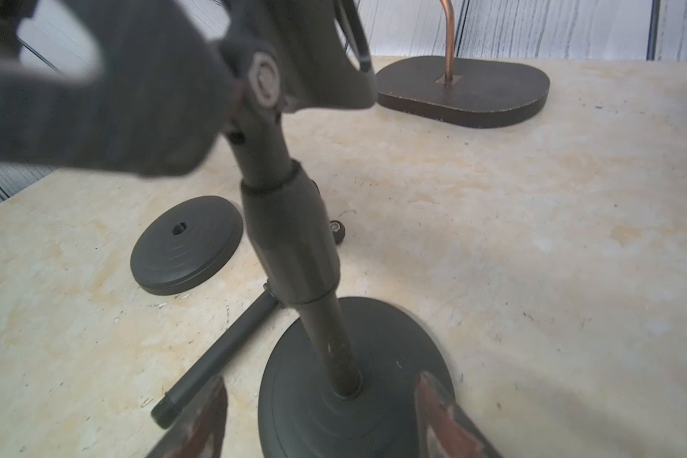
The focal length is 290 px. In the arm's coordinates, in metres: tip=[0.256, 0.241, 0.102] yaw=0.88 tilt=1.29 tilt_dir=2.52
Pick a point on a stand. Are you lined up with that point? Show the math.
Stand: at (289, 241)
Spot straight below the gripper: (359, 439)
Offset right in the picture ≈ 0.001 m
Offset up in the picture ≈ 0.018 m
Picture right, in the arm's axes = (cos(yaw), sin(yaw)) = (cos(0.88), sin(0.88)) = (0.637, 0.771)
Picture up, in the arm's axes = (-sin(yaw), cos(yaw)) = (-0.771, 0.637)
Move = offset right · picture right + offset up · picture up = 0.001 · (0.637, 0.771) + 0.018 · (-0.771, 0.637) = (-0.013, 0.012) m
Target = tip + move = (0.256, 0.241) + (-0.013, 0.012) = (0.243, 0.253) m
Length of the move = √((-0.013)² + 0.012²) = 0.018 m
Lined up (within 0.02 m)? 0.018 < 0.02, so yes
